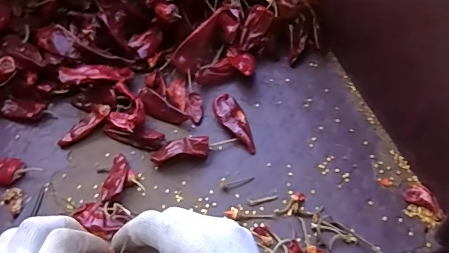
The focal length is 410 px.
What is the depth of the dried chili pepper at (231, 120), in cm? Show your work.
Endpoints: (217, 96), (255, 153)
Real span ≈ 8.0 cm
Apparent span = √((255 - 217)² + (153 - 96)²) = 69 px
Depth = focal length × real span / apparent span = 410 × 8.0 / 69 = 47.5 cm
